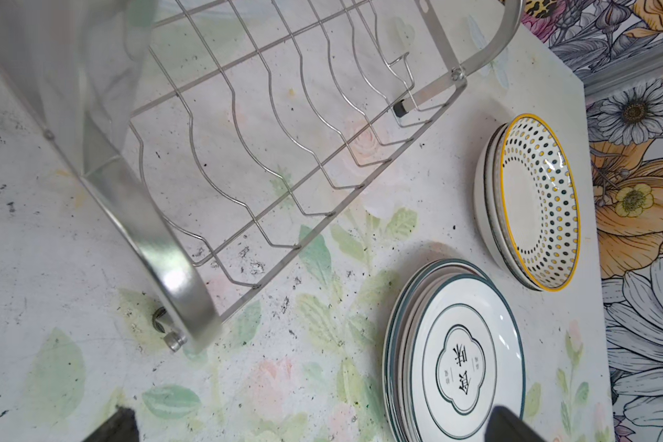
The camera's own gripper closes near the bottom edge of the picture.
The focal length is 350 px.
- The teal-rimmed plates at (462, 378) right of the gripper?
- yes
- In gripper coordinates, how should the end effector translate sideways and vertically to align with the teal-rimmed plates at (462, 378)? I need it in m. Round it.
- right: 0.15 m; down: 0.19 m
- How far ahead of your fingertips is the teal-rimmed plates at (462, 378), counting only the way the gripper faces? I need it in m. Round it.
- 0.19 m
